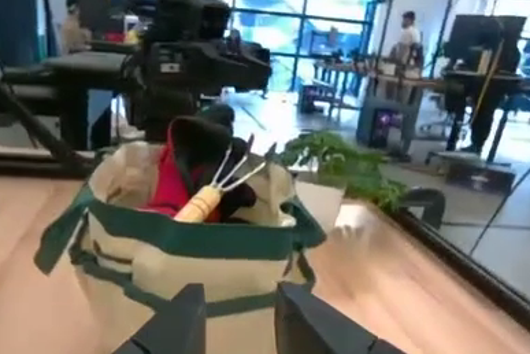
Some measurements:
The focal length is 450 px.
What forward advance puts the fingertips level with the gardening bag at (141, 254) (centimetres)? 12.8 cm
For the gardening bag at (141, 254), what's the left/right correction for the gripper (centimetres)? Left 4.4 cm
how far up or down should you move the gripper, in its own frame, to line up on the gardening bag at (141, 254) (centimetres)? Down 4.6 cm
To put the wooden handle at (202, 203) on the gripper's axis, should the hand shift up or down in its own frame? Down
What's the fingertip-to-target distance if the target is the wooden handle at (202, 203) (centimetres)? 21.1 cm
